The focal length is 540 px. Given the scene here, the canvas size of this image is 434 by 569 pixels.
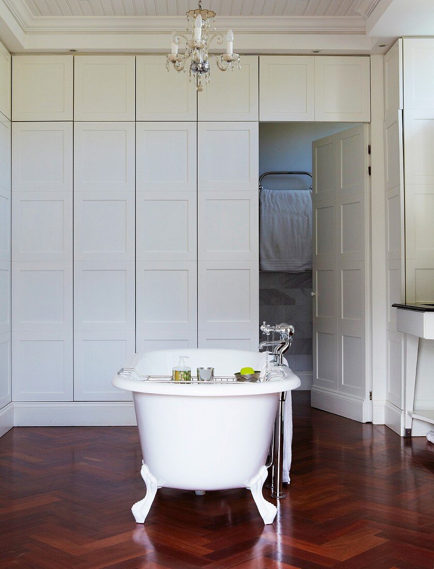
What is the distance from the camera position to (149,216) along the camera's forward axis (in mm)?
4035

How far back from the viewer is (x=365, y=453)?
331 cm

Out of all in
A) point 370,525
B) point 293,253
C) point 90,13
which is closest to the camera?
point 370,525

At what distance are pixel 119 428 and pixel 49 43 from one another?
2839 millimetres

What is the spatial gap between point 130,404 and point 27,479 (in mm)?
1217

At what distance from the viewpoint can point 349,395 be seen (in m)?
4.21

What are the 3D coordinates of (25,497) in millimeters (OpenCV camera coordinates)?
(-921, 1027, 2621)

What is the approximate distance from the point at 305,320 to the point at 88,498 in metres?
3.10

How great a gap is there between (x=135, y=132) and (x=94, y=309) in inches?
52.8

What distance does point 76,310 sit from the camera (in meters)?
4.02

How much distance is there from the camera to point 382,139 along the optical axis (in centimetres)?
410

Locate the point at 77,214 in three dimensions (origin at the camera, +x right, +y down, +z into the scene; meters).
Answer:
(-1.03, -0.51, 4.02)

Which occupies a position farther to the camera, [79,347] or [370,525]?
[79,347]

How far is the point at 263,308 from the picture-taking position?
522 centimetres

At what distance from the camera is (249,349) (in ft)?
13.2

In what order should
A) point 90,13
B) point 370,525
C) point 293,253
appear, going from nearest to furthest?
point 370,525, point 90,13, point 293,253

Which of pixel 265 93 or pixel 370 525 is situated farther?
pixel 265 93

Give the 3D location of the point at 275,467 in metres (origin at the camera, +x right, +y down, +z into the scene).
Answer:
(0.29, 0.91, 2.69)

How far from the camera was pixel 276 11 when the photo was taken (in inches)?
152

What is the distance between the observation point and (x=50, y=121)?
13.2ft

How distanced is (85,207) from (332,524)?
2757mm

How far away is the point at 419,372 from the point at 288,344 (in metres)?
1.34
